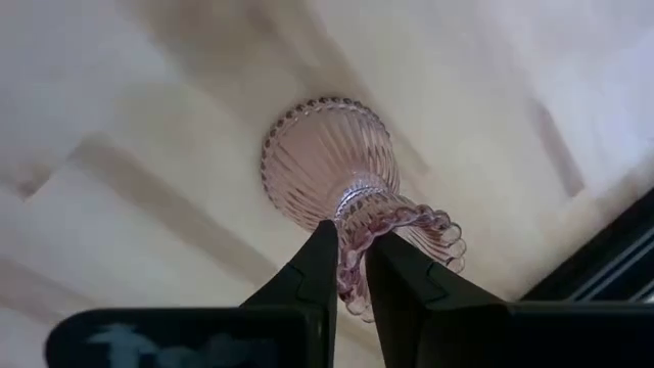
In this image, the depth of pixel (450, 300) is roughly 6.0 centimetres.
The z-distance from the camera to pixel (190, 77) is 14.5 centimetres.
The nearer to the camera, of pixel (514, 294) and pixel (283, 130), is pixel (283, 130).
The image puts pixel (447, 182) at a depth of 19.7 centimetres.
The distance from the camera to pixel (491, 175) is 20.2 centimetres.
